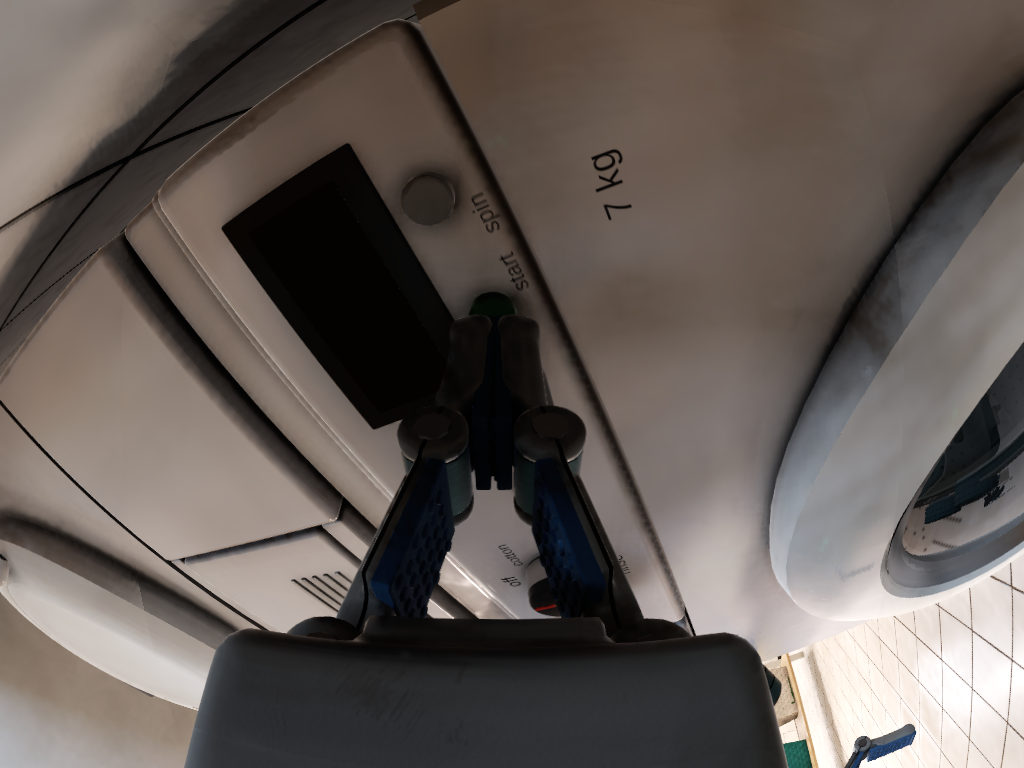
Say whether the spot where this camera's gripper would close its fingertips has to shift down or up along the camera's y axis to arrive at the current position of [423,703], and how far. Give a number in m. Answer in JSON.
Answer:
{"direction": "down", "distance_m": 0.036}

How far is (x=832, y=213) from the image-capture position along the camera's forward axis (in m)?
0.139

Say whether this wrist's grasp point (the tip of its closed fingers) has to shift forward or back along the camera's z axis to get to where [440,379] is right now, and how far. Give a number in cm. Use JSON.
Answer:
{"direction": "forward", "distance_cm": 4.5}

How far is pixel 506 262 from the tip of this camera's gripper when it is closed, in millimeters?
42

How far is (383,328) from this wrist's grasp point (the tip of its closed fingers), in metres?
0.053

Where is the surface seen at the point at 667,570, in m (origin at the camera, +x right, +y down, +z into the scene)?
(0.095, 0.114, 0.281)

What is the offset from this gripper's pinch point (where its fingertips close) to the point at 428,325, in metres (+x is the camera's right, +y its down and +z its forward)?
(-0.024, -0.018, 0.031)

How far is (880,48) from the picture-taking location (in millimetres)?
101

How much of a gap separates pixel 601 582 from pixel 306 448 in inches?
7.74

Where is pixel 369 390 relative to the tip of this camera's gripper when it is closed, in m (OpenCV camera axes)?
(-0.049, 0.004, 0.048)

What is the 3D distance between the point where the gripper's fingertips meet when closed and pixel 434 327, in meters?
0.042

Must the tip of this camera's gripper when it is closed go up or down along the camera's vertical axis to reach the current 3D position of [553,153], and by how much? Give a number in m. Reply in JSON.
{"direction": "up", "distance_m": 0.064}

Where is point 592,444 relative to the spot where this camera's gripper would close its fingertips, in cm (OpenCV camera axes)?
(3.8, 2.7, 6.9)

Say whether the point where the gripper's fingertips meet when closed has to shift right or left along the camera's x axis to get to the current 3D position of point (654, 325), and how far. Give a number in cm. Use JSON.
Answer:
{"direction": "right", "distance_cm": 5.4}

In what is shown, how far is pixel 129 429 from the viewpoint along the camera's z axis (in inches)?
8.25

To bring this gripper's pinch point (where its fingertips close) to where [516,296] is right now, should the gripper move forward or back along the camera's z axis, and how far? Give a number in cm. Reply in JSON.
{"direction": "forward", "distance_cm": 2.7}

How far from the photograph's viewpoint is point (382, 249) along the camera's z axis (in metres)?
0.150

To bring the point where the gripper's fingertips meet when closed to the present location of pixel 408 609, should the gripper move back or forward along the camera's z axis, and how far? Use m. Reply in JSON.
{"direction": "back", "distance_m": 0.056}

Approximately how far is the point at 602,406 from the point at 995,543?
0.374 metres

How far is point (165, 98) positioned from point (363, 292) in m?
0.144
